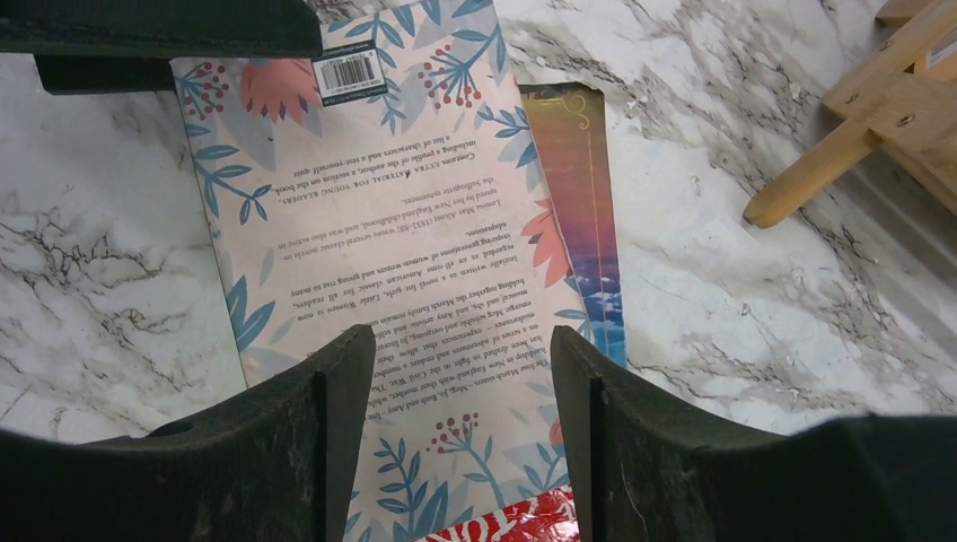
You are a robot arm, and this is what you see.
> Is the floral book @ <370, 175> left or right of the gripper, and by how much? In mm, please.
About 35 millimeters left, I think.
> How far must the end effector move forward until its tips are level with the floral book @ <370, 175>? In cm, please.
About 6.9 centimeters along the axis.
